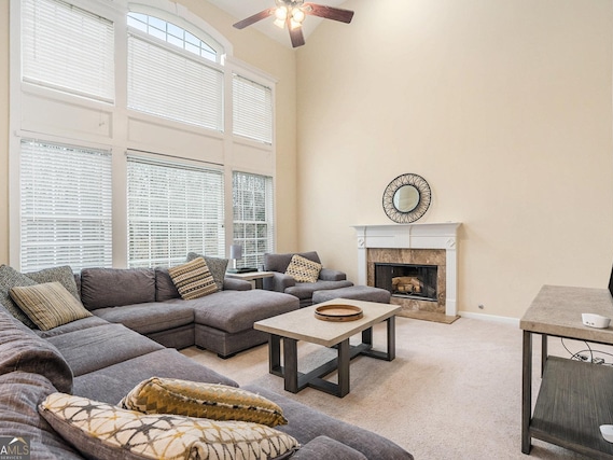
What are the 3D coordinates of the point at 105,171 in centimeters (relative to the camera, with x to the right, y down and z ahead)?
(-235, -68, 384)

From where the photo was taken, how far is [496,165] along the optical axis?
422 cm

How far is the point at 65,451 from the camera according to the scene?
71cm

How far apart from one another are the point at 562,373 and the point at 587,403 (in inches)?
15.5

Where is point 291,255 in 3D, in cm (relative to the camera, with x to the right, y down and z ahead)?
(-24, 42, 529)

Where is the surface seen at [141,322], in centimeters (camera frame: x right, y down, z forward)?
(-149, 83, 296)

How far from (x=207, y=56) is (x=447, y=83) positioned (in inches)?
138

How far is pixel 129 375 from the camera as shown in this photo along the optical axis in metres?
1.76

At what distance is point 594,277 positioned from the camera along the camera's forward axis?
144 inches

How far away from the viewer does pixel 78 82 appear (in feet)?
11.9

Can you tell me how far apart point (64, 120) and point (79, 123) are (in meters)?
0.14

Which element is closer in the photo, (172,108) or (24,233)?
(24,233)

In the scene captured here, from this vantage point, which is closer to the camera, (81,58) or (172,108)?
(81,58)

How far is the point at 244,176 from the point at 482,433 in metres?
4.54

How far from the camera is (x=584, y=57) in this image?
3677mm

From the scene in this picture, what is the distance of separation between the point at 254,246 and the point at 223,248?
64cm

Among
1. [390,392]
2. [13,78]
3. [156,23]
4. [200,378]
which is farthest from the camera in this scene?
[156,23]

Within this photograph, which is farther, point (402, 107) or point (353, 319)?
point (402, 107)

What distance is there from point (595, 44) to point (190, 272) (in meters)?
5.21

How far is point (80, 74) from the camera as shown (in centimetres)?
365

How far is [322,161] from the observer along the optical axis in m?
5.93

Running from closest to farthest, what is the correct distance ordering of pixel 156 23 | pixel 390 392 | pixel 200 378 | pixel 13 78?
1. pixel 200 378
2. pixel 390 392
3. pixel 13 78
4. pixel 156 23

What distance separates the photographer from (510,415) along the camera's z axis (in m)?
2.08
